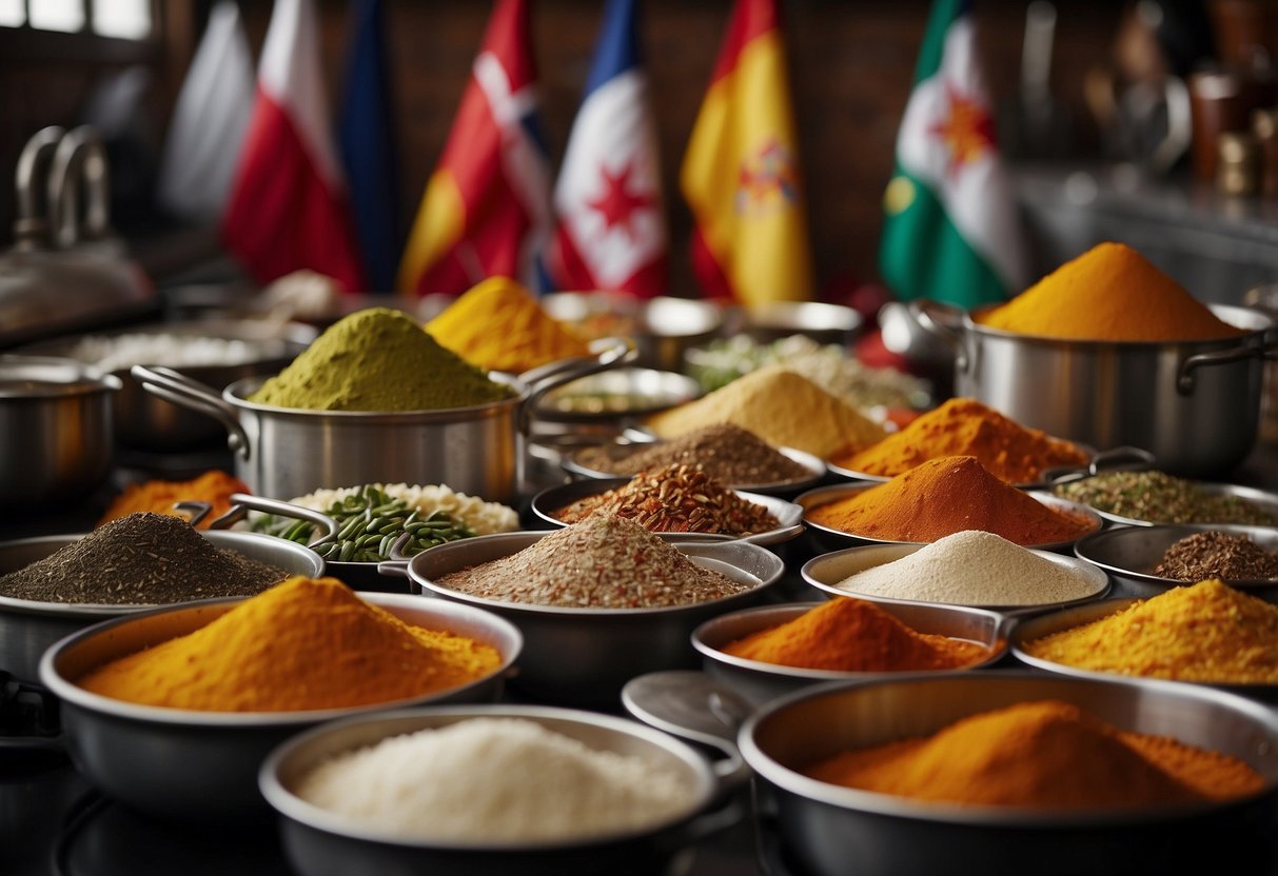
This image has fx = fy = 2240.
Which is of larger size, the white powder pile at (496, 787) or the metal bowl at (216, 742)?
the metal bowl
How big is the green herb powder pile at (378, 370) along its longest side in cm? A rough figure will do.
roughly 17 centimetres
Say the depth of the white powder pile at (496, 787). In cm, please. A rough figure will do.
roughly 88 centimetres
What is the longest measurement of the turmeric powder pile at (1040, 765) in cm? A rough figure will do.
roughly 19 centimetres
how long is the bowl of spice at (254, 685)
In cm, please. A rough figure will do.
roughly 20 centimetres
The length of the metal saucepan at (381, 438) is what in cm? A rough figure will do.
roughly 30 centimetres
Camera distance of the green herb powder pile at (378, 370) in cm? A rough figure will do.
roughly 144 centimetres
